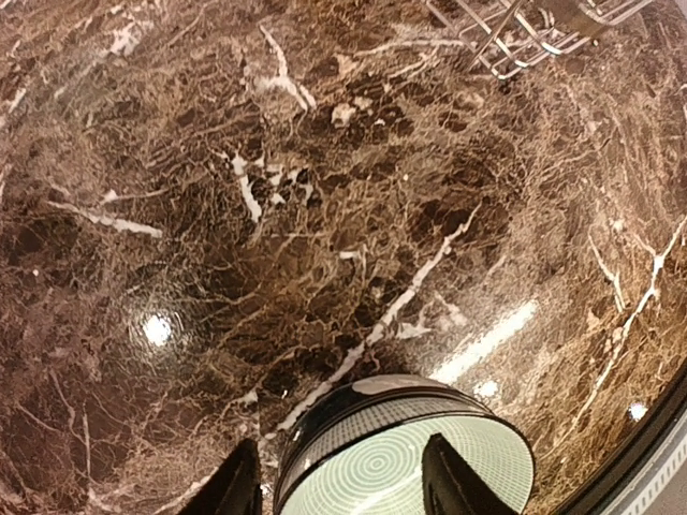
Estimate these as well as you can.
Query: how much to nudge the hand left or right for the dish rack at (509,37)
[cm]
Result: 13.1 cm right
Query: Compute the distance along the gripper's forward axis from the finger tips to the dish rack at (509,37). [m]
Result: 0.214 m
